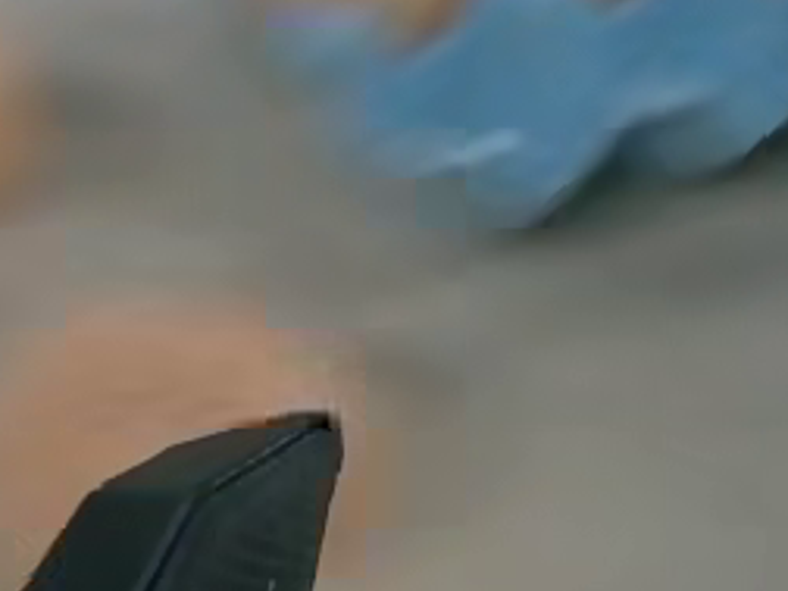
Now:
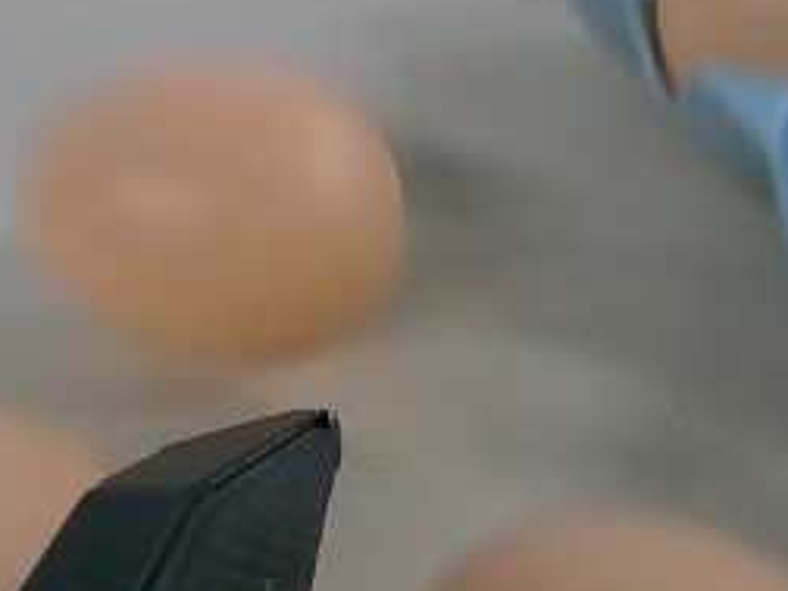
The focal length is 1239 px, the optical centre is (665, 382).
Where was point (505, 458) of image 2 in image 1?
[115, 306]
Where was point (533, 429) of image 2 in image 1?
[141, 286]
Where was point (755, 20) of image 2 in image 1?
out of view
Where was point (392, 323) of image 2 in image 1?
[22, 211]
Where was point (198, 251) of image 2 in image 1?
out of view
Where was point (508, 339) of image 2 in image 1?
[126, 222]
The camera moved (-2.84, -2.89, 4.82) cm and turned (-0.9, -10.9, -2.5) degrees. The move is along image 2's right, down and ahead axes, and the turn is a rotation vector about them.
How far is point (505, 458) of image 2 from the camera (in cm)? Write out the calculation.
Match in image 1: (115, 306)
Lens distortion: small
With the camera's turn undone = (115, 306) rotated by (0.9, 10.9, 2.5) degrees = (382, 274)
Shift in y = 274 - 458 = -184 px
Pixels from centre = 274 - 382 = -108 px
Depth = (focal length · move down - pixels from centre · move ahead) / shift = (1239 · (-2.89) - (-108) · 4.82) / (-184) = (-3580.71 - (-520.56)) / (-184) = -3060.15 / (-184) = 16.6 cm
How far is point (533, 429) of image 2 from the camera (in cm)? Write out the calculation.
Match in image 1: (141, 286)
Lens distortion: small
With the camera's turn undone = (141, 286) rotated by (0.9, 10.9, 2.5) degrees = (405, 256)
Shift in y = 256 - 429 = -173 px
Pixels from centre = 256 - 382 = -126 px
Depth = (focal length · move down - pixels from centre · move ahead) / shift = (1239 · (-2.89) - (-126) · 4.82) / (-173) = (-3580.71 - (-607.32)) / (-173) = -2973.39 / (-173) = 17.2 cm
